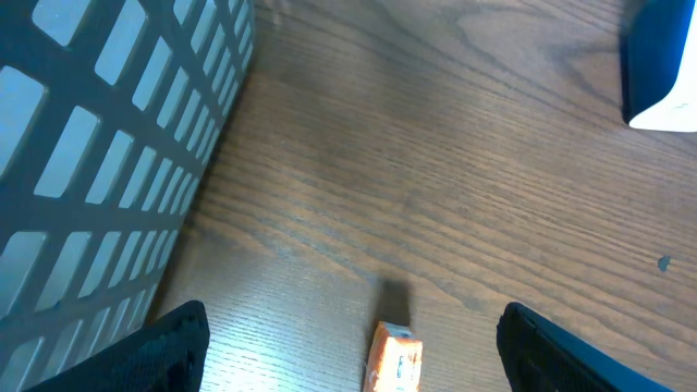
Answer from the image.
### sideways + vertical offset from gripper axis to the orange box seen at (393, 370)
right by 2.8cm, down by 13.2cm

### If we only count the gripper's forward direction, how far is the orange box from the fingertips?
~8.6cm

